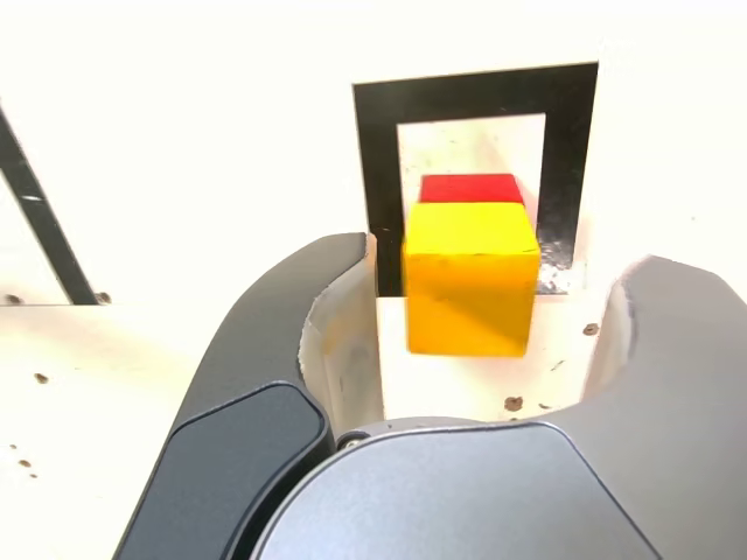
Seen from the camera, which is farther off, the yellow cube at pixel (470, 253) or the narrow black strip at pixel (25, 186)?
The farther one is the narrow black strip.

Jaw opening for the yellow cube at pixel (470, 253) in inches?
roughly 1.5 in

